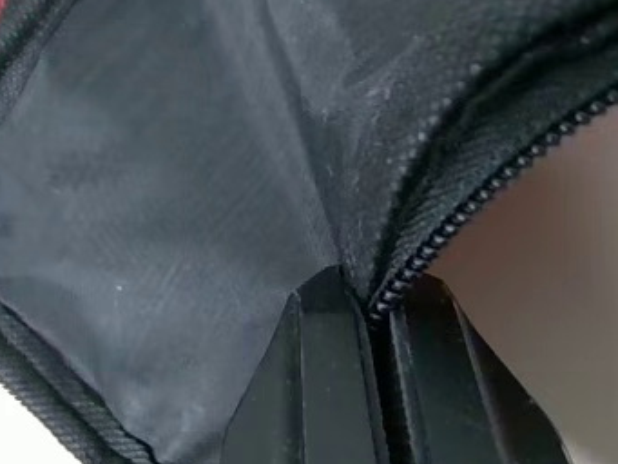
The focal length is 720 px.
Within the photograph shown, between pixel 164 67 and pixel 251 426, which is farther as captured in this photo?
pixel 164 67

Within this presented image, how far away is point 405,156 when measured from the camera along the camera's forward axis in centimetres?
7.7

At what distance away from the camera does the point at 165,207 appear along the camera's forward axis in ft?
0.427

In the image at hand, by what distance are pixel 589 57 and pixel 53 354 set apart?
113mm

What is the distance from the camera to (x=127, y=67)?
5.79 inches

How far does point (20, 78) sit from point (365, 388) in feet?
0.419

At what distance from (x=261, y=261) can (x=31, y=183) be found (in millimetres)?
68

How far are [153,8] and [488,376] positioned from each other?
4.35 inches

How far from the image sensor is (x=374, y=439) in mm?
65

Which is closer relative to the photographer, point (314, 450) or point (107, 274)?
point (314, 450)

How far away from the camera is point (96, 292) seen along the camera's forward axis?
136 millimetres

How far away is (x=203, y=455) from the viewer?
111 millimetres

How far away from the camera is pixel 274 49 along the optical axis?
0.121 metres

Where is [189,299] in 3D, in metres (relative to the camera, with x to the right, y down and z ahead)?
(-0.020, 0.012, 0.121)

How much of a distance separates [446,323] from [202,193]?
62 mm

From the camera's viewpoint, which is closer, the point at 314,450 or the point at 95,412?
the point at 314,450

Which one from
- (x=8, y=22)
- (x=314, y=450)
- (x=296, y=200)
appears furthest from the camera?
(x=8, y=22)

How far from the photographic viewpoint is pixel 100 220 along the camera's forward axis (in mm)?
140

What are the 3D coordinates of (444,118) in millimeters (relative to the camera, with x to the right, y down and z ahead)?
(14, -11, 72)

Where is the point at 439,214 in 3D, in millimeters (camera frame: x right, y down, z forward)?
(13, -2, 74)

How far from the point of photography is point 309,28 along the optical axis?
0.114 metres

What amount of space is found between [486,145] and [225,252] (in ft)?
0.193

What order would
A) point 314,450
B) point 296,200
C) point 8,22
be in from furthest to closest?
1. point 8,22
2. point 296,200
3. point 314,450
